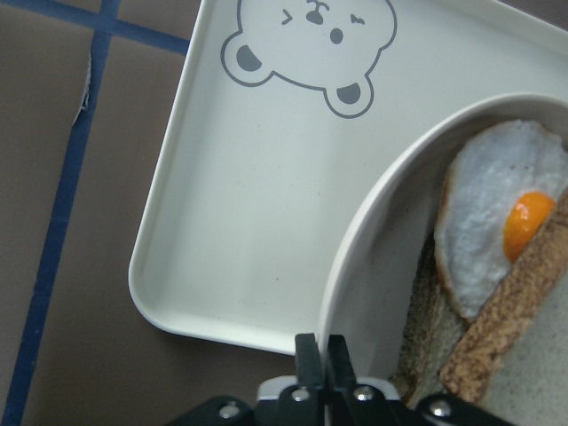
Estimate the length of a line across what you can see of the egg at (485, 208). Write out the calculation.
Actual size ≈ 7.7 cm
Edge pixels: (439, 274), (543, 127)
Size in pixels = sqrt((543 - 439)^2 + (274 - 127)^2) = 180 px
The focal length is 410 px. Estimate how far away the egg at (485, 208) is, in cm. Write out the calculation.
Depth = focal length * actual size / size in pixels = 410 * 7.7 / 180 = 17.5 cm
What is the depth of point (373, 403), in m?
0.110
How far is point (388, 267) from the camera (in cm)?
16.7
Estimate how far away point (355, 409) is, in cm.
10.7
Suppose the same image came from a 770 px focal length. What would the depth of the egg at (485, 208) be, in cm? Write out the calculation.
Depth = focal length * actual size / size in pixels = 770 * 7.7 / 180 = 32.9 cm
